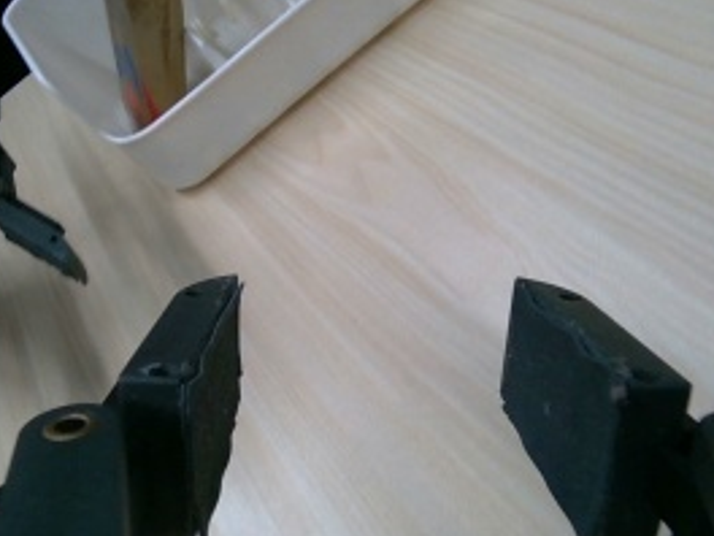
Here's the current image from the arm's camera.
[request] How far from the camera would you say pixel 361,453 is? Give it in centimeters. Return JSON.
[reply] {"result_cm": 20.5}
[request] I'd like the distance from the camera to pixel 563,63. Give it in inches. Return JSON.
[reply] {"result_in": 10.7}
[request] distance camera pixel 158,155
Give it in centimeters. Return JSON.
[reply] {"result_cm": 28.8}
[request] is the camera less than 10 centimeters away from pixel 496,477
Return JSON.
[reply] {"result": false}
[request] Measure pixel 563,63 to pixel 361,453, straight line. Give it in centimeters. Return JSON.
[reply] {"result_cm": 19.3}
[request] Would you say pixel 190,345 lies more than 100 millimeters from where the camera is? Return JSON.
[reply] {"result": false}
